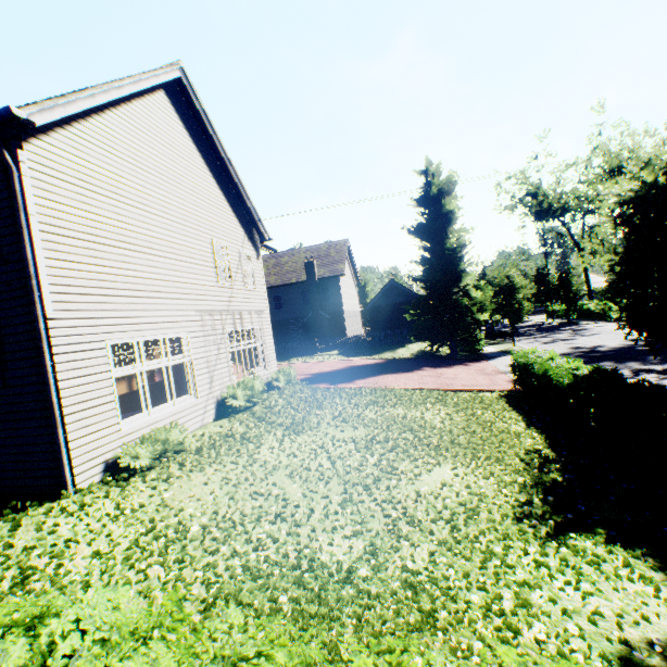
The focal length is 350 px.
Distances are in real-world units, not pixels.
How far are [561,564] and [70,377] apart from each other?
873 centimetres

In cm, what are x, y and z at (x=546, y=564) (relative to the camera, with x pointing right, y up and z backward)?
(287, -310, -463)

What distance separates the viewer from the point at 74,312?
7.00 m

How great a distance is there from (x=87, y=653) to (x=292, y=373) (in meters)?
14.5

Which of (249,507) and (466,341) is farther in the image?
(466,341)

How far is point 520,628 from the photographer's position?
3.70 metres

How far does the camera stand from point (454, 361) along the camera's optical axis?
78.5 feet

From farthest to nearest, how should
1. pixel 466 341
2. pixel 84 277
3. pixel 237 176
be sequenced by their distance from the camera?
pixel 466 341
pixel 237 176
pixel 84 277

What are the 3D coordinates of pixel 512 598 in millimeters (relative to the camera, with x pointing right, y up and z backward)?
(2122, -3143, -4092)

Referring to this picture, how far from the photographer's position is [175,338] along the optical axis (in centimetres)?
1008

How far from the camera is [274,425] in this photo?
384 inches

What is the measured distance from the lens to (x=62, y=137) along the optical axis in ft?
23.8

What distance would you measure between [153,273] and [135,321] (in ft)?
5.09

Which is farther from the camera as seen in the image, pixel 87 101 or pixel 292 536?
pixel 87 101

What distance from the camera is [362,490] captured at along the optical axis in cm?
682

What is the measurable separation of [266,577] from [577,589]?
392 centimetres

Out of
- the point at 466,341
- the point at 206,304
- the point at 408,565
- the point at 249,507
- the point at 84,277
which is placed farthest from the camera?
the point at 466,341

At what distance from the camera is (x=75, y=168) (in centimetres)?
746

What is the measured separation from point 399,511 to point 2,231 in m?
8.94

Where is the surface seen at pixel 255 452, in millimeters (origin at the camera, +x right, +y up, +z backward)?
(-1853, -2851, -8276)

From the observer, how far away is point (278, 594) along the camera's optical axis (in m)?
4.29

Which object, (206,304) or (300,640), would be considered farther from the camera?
(206,304)

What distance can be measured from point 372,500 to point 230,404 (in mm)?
6656
